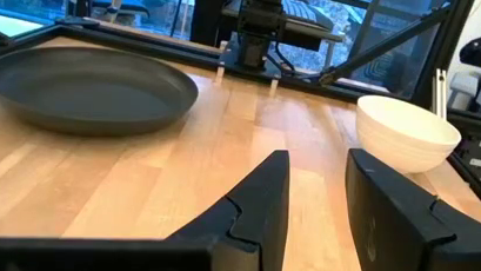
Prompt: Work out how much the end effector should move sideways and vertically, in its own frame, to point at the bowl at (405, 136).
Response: right 14.6 cm and down 15.7 cm

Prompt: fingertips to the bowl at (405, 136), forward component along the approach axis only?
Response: 35.5 cm

